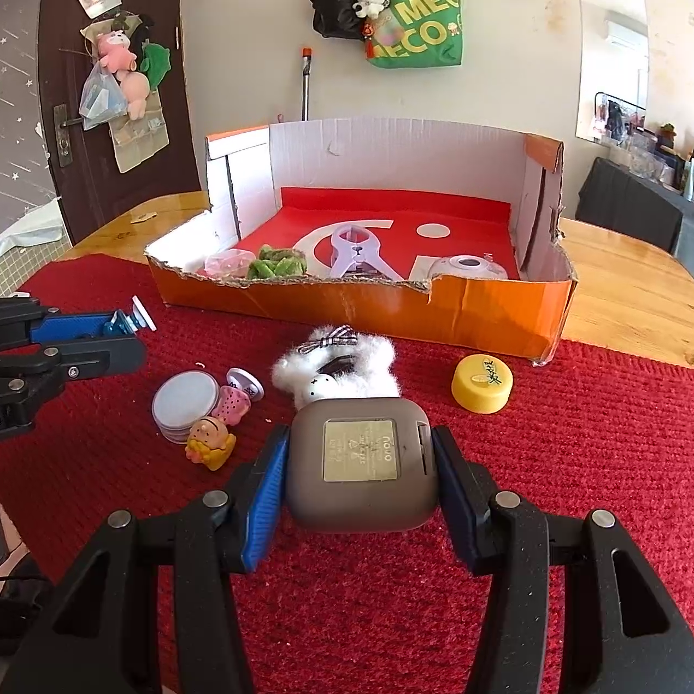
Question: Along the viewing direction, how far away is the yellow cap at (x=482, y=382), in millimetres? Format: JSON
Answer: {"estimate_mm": 142}

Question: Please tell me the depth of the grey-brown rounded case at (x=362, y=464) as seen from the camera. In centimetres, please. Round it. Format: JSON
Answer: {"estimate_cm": 9}

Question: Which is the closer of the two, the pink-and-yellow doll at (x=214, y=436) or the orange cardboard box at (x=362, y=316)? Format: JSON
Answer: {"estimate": "pink-and-yellow doll"}

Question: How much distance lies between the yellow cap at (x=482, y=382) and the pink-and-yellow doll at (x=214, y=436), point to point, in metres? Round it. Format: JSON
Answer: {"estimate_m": 0.12}

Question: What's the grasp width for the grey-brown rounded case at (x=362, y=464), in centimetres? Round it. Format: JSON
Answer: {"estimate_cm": 4}

